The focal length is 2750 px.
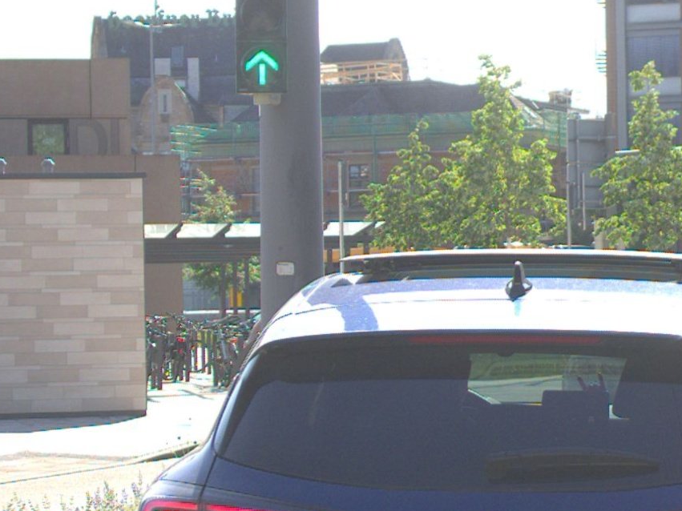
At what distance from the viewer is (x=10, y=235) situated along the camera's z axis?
32.5 metres

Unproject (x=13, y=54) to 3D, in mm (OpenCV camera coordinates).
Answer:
(-8301, -5049, 70338)

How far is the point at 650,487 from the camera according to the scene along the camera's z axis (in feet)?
17.6

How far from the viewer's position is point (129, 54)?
70828 millimetres

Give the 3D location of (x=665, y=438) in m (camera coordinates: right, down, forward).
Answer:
(0.65, 0.37, 5.51)

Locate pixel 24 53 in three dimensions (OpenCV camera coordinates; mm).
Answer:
(-8001, -5086, 70169)

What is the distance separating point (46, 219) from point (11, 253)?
57 centimetres

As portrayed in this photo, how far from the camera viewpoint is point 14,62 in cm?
7030

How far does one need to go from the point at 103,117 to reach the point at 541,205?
20.8 meters

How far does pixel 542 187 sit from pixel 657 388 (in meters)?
46.3

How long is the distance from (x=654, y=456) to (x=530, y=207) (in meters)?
46.9

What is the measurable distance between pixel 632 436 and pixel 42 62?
65692 millimetres

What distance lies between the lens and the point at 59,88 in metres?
70.5

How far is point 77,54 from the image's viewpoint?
7052cm

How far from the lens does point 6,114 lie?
231 feet

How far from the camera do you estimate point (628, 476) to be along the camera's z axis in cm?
539

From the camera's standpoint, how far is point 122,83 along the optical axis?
232 ft
